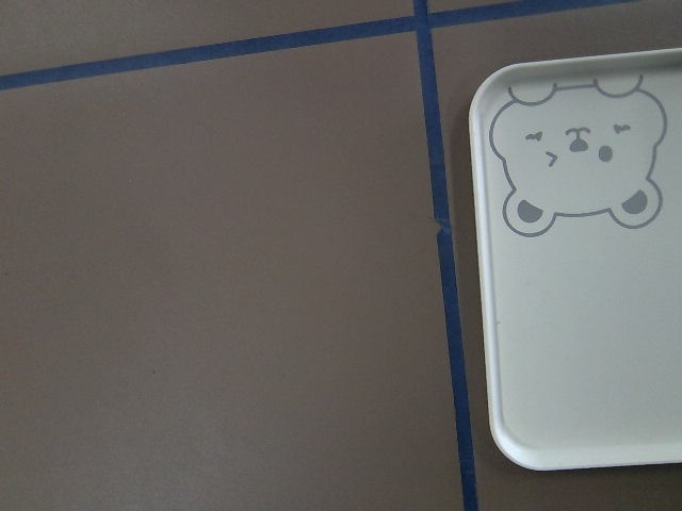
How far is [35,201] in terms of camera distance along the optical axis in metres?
0.357

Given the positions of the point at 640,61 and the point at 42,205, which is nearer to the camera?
the point at 640,61

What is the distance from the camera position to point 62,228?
14.03 inches

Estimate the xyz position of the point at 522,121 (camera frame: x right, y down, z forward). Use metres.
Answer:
(0.119, -0.090, 0.327)

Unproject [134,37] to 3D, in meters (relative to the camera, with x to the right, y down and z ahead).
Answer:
(-0.144, -0.153, 0.344)

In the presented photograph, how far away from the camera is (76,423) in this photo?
364mm

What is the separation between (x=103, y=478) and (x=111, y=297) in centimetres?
13.5

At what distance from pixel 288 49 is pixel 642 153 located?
244mm

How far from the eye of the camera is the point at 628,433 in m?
0.333

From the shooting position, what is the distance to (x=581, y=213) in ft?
1.075

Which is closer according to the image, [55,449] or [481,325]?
[481,325]

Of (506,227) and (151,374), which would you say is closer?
(506,227)

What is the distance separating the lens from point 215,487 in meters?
0.359

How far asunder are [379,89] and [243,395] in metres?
0.233

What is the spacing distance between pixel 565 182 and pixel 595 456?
0.185 metres

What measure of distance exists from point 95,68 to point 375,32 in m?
0.197

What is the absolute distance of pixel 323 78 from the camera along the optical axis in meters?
0.336

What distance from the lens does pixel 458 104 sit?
0.331m

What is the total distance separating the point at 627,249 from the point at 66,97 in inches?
15.71

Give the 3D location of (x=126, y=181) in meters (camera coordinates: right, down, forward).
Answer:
(-0.152, -0.054, 0.351)

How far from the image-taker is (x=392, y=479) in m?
0.349
